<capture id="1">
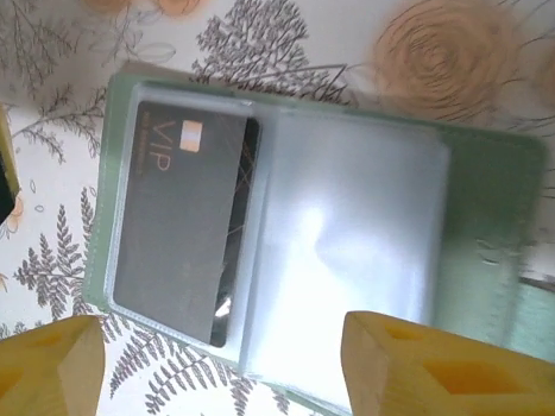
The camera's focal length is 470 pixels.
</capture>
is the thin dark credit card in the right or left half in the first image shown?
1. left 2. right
1
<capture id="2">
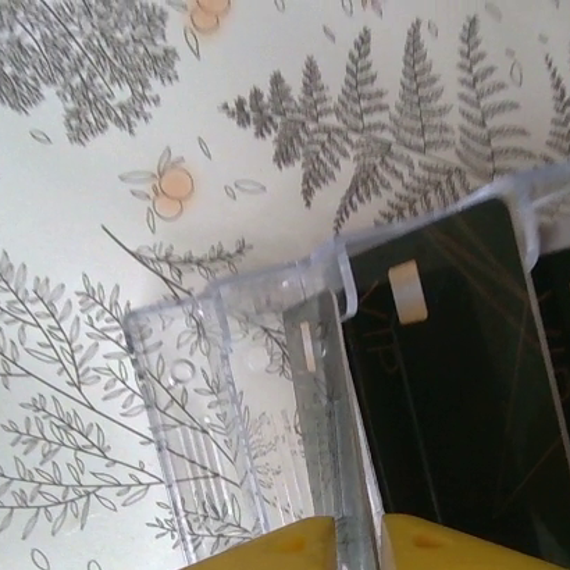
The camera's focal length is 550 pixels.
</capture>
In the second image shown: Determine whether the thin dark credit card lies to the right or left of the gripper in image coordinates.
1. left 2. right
2
